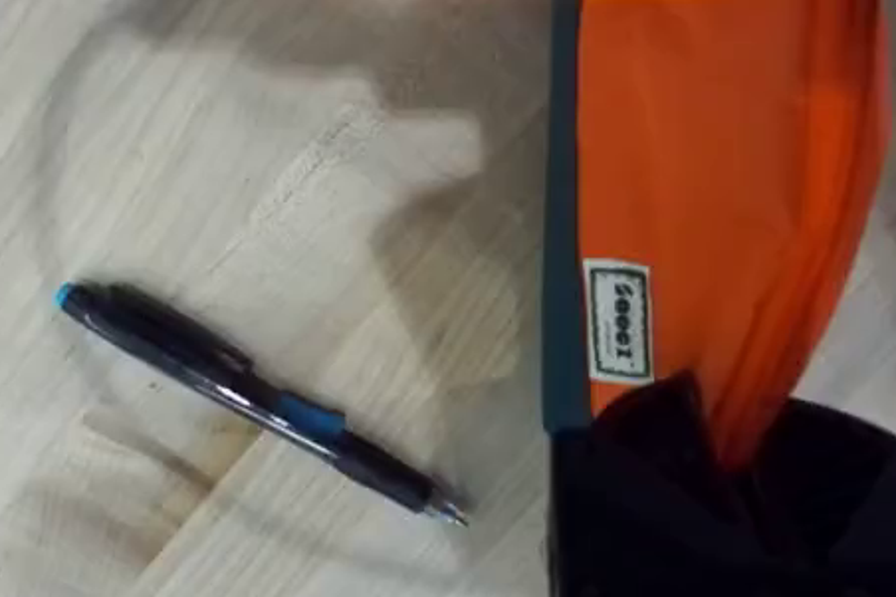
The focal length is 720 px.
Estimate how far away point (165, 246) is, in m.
0.220
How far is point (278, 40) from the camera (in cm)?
21.0
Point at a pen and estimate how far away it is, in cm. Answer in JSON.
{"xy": [113, 310], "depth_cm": 21.5}
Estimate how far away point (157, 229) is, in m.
0.219
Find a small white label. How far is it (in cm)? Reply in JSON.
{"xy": [619, 320], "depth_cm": 21.0}
